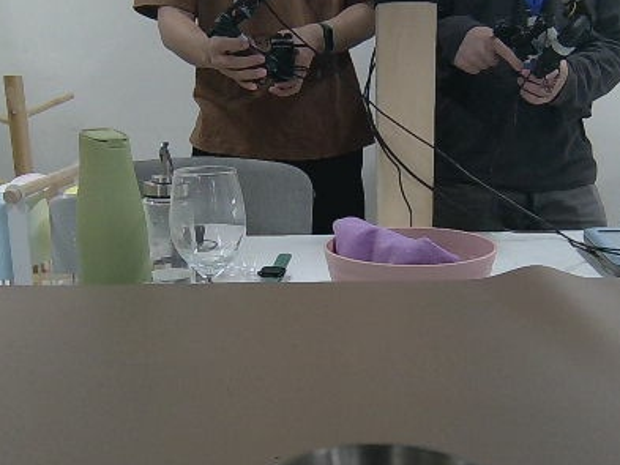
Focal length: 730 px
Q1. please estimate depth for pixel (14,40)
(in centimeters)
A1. About 247 centimeters.

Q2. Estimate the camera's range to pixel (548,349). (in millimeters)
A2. Close to 489 millimeters.

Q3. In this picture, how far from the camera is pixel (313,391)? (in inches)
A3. 17 inches.

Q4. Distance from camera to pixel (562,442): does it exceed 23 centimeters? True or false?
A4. true

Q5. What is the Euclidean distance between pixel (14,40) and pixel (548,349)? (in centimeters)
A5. About 238 centimeters, straight-line.

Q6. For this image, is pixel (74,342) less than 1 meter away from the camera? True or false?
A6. true

